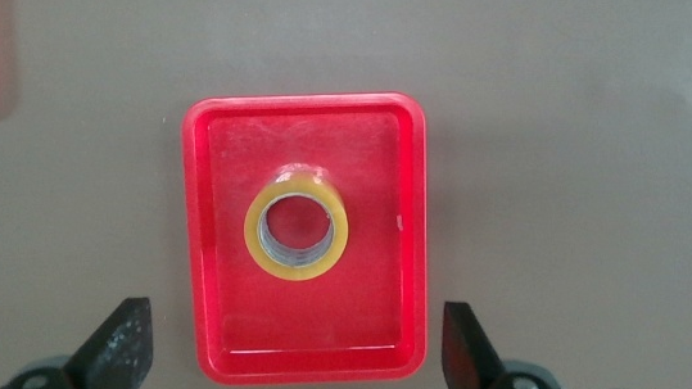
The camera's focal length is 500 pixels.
Prompt: From the wrist camera, does the tape at pixel [286, 262] show up left or right of the gripper? Use a full sentence.
Response: The side of the gripper that the tape at pixel [286, 262] is on is the left.

Prompt: How far does the hand need to go straight ahead to be even with the tape at pixel [286, 262]? Use a full sentence.
Response: The approach-axis offset between the TCP and the tape at pixel [286, 262] is 372 mm.

